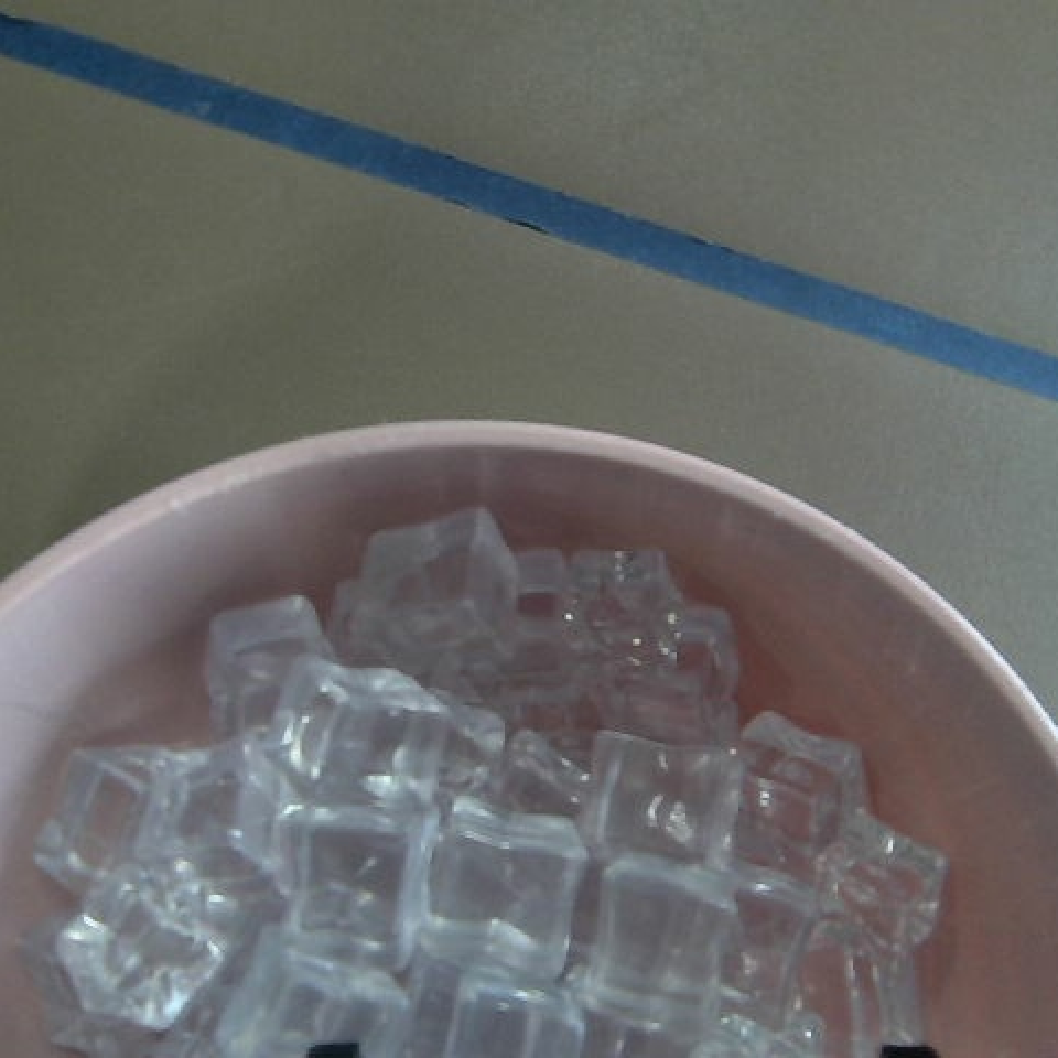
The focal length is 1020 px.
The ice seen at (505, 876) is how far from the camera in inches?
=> about 7.1 inches
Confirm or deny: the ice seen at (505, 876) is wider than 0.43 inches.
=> yes
